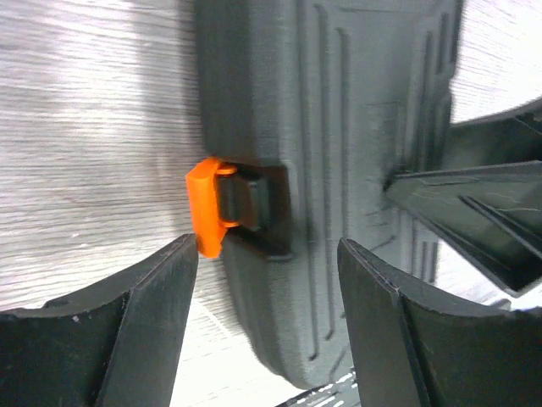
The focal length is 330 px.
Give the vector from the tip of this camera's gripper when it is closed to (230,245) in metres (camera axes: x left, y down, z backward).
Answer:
(0.018, 0.003, -0.017)

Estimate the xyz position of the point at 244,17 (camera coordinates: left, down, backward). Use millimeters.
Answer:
(10, -70, -123)

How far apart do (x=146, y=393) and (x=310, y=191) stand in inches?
3.77

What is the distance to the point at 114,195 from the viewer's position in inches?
6.45

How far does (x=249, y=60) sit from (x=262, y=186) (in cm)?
5.0

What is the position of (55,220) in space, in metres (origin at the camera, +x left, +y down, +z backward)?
(0.100, 0.007, -0.152)

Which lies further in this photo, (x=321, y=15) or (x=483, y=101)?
(x=483, y=101)

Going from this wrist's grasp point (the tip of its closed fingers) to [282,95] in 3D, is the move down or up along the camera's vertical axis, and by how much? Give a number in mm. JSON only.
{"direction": "up", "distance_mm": 59}

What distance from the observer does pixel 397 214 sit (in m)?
0.186

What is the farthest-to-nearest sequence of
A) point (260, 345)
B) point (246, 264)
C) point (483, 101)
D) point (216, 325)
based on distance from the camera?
point (483, 101)
point (216, 325)
point (260, 345)
point (246, 264)

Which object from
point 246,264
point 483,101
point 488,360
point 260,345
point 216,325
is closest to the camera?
point 488,360

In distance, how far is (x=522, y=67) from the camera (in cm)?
37.0

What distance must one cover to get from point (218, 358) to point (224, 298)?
4.6cm

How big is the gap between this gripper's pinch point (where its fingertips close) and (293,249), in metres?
0.013

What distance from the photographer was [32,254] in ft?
0.492

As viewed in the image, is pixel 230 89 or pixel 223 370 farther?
pixel 223 370

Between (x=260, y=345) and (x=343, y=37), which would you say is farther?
(x=260, y=345)

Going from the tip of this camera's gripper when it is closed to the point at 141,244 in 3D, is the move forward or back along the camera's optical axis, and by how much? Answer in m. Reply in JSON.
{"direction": "forward", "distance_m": 0.028}

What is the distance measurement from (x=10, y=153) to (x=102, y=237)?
0.054 metres

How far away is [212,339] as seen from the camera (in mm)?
220

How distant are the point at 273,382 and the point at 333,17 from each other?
257 mm

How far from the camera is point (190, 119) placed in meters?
0.176

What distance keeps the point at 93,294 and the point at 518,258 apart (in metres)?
0.181

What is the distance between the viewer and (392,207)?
0.598 ft

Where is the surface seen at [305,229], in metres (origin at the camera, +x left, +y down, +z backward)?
(-0.015, 0.011, -0.151)

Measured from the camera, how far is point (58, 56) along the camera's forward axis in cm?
13.8

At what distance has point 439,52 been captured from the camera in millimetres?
173
